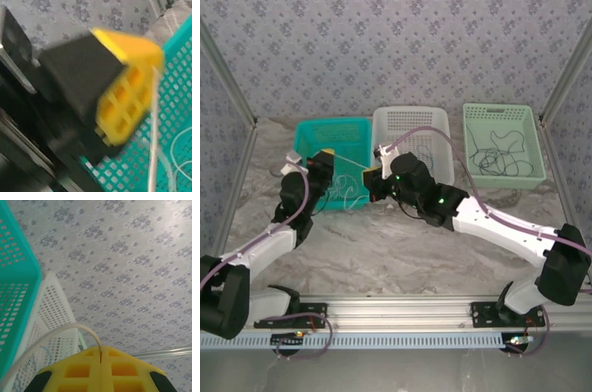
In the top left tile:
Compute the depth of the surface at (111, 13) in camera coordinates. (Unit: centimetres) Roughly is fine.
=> approx. 73 centimetres
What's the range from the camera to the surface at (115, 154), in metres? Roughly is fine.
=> approx. 0.20 metres
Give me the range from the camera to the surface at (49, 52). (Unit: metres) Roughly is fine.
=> approx. 0.20 metres
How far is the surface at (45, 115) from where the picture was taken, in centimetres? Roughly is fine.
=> approx. 18 centimetres
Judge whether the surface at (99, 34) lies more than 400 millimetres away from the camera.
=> no
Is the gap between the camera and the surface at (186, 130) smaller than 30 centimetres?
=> no
